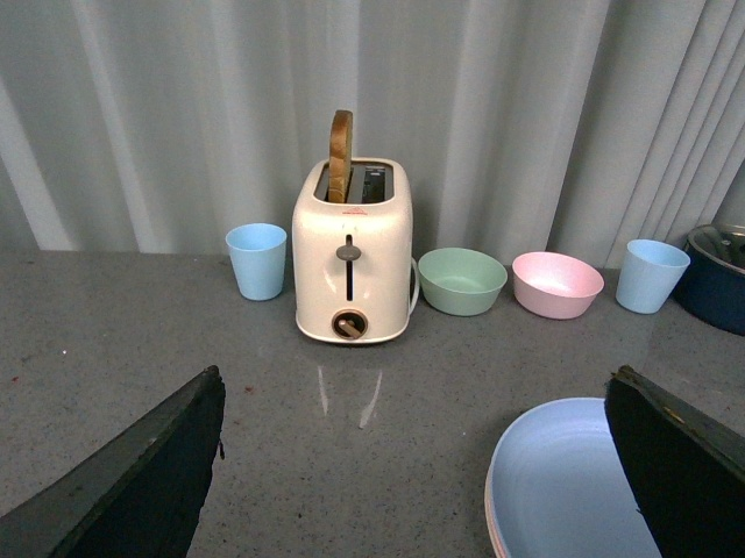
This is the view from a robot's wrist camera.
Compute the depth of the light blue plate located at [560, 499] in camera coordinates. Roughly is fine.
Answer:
about 38cm
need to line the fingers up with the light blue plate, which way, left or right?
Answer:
right
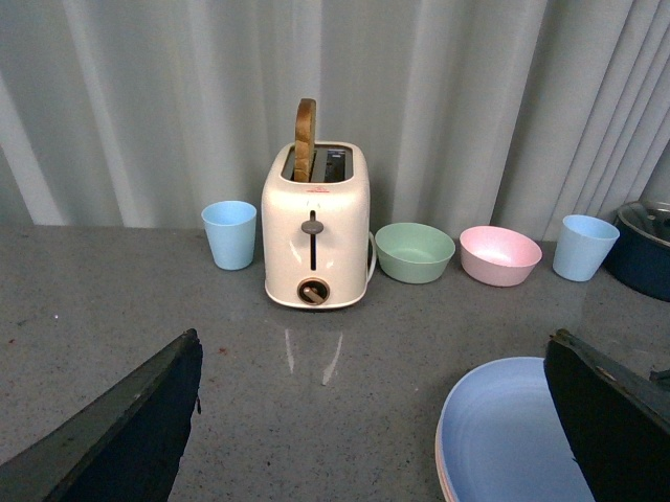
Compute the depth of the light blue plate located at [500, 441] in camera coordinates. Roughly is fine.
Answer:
about 39cm
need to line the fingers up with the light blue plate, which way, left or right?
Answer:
right
